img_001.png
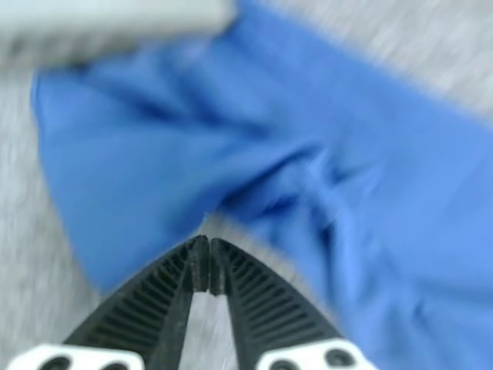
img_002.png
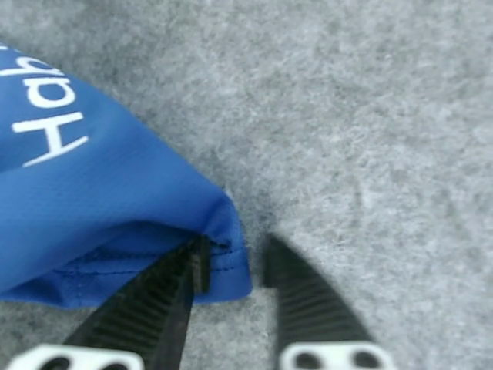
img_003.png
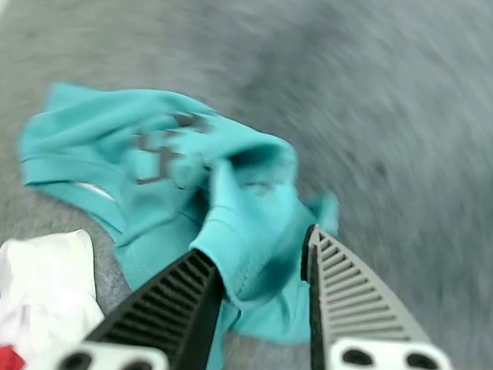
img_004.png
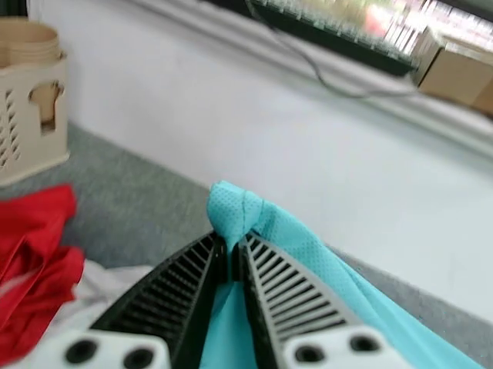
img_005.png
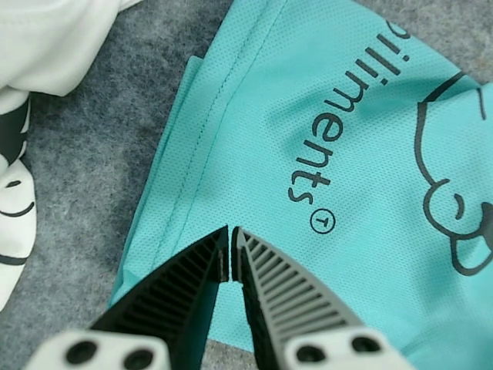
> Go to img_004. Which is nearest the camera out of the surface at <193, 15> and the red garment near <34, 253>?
The red garment near <34, 253>.
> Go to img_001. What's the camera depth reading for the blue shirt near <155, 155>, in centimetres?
13.6 centimetres.
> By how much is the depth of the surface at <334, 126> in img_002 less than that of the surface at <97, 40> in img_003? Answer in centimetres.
18.4 centimetres.
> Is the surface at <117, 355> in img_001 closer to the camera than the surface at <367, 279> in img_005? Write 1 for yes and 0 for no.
1
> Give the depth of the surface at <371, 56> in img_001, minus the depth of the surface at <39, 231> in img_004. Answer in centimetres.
-17.7 centimetres.
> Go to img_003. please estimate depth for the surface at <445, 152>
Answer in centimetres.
23.7 centimetres.
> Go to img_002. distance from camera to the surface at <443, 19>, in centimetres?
12.2 centimetres.
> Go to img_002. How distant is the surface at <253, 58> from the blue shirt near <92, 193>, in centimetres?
7.7 centimetres.
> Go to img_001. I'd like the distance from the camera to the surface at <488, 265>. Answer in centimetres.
14.3 centimetres.
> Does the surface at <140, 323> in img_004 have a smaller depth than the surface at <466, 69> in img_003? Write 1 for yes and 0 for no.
1
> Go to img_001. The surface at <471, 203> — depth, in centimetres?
14.6 centimetres.
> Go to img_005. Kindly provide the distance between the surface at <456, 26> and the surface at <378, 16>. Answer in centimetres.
3.8 centimetres.
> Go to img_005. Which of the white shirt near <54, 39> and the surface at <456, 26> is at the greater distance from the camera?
The surface at <456, 26>.
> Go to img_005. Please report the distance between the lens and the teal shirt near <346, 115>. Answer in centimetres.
15.0 centimetres.
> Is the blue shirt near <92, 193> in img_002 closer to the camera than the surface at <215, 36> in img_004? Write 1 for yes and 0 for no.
1
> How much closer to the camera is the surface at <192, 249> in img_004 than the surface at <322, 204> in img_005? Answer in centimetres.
3.5 centimetres.
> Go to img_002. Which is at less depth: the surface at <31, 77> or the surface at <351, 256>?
The surface at <31, 77>.
